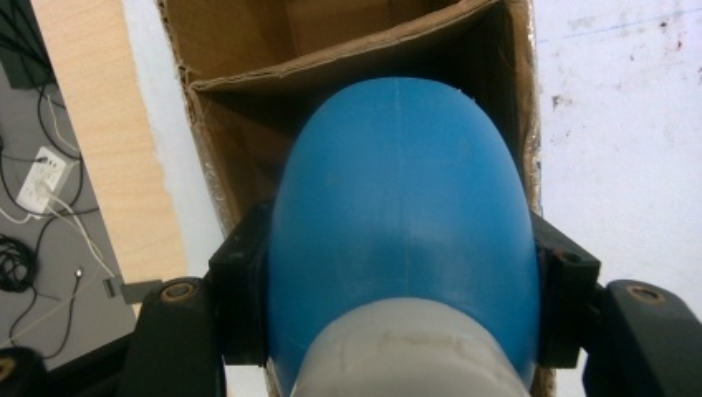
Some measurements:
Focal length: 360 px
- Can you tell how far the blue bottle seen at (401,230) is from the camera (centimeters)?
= 6.8
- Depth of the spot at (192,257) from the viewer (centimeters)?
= 31.7
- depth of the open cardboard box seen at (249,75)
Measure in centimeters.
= 10.5
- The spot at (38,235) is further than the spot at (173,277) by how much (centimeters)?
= 76.8
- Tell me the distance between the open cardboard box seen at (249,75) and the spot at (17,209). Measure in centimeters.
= 140.5
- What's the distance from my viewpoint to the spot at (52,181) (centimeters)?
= 105.8
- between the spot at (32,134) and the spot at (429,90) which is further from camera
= spot at (32,134)
